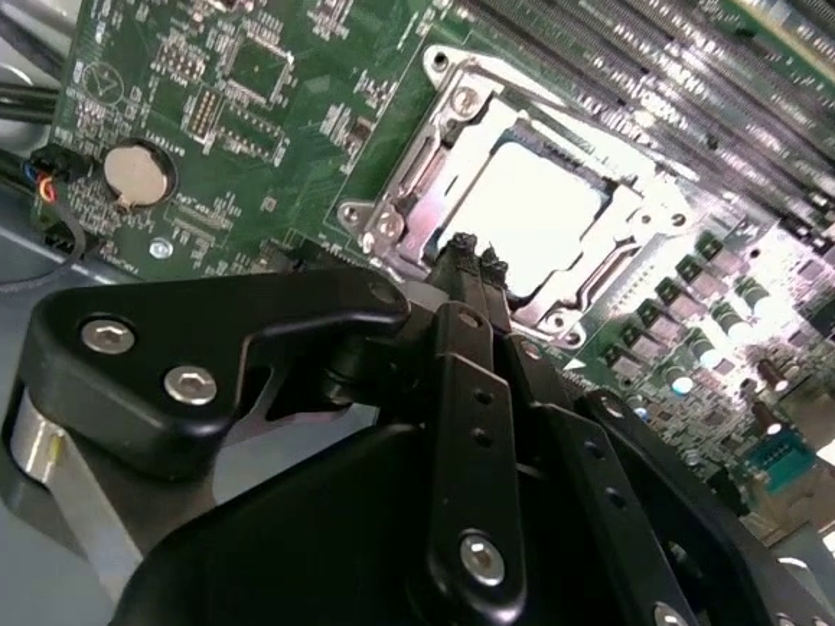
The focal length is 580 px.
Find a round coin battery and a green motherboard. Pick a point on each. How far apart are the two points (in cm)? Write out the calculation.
Round coin battery: at (139, 172), depth ≈ 18.2 cm
Green motherboard: at (251, 93), depth ≈ 17.4 cm
Gap across the image ≈ 4.4 cm
Depth gap = 18.2 − 17.4 = 0.8 cm
Distance = √(gap across the image² + depth gap²) = √(4.4² + 0.8²) = 4.5 cm
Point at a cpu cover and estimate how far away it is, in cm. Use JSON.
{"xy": [437, 136], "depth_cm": 17.3}
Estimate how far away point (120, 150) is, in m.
0.178
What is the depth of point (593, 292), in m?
0.200
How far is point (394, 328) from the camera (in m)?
0.110
